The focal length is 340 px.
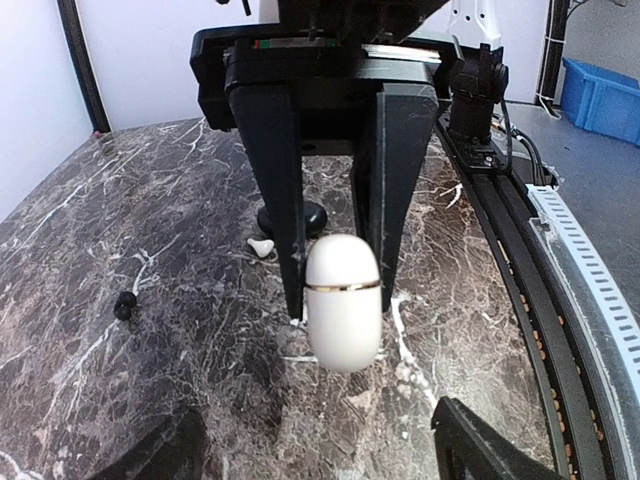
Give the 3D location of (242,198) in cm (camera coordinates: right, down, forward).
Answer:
(-7.9, -4.9, 38.5)

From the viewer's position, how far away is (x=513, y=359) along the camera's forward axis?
0.682 feet

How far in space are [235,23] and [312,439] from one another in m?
0.670

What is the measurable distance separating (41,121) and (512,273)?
820 millimetres

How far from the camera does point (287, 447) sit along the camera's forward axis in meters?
0.181

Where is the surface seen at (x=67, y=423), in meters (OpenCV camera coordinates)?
(-0.183, 0.136, 0.186)

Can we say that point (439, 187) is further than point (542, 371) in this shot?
Yes

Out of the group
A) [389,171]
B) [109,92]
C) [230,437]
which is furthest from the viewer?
[109,92]

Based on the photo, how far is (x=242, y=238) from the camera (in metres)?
0.331

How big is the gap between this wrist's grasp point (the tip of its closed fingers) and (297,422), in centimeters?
11.7

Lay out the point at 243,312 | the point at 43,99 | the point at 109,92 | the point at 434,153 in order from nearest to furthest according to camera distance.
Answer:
the point at 243,312
the point at 434,153
the point at 43,99
the point at 109,92

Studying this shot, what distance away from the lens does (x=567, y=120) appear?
52.7 centimetres

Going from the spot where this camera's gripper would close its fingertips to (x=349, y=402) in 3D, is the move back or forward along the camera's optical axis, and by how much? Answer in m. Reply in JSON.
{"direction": "forward", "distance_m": 0.109}

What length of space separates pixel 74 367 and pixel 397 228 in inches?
10.81

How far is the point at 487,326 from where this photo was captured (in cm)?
23.2

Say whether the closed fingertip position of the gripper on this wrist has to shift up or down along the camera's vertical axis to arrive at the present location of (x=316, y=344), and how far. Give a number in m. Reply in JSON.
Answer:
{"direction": "up", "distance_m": 0.024}

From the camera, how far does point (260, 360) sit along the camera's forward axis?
0.752 feet

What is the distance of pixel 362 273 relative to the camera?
3.71 inches

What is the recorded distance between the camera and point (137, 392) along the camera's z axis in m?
0.211

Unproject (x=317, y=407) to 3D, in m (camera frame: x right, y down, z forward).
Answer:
(0.004, 0.105, 0.201)

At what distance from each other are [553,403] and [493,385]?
49 millimetres

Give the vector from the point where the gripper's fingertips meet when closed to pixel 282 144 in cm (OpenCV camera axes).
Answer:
(-1.1, -8.3, 0.9)

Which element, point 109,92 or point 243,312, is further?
point 109,92

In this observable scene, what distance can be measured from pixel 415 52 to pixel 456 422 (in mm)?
118

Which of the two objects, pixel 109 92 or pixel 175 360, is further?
pixel 109 92

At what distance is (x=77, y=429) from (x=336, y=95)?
10.60 inches

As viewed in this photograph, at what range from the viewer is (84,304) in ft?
0.904
